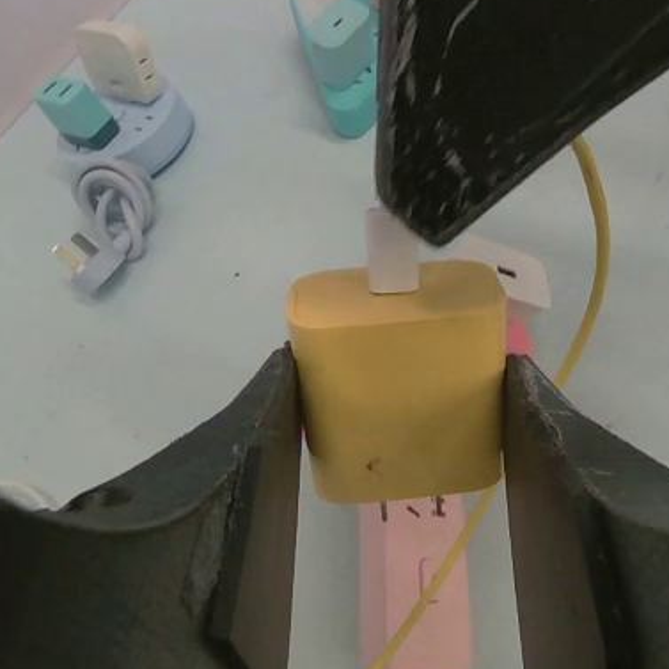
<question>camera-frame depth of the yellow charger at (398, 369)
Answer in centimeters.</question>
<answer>13.4 centimeters</answer>
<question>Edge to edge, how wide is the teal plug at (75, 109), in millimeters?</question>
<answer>38 millimeters</answer>
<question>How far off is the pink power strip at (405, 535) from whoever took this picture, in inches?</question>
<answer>12.2 inches</answer>
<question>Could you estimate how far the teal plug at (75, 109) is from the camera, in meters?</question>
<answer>0.484 meters</answer>
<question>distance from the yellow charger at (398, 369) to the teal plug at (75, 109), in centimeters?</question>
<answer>44.6 centimeters</answer>
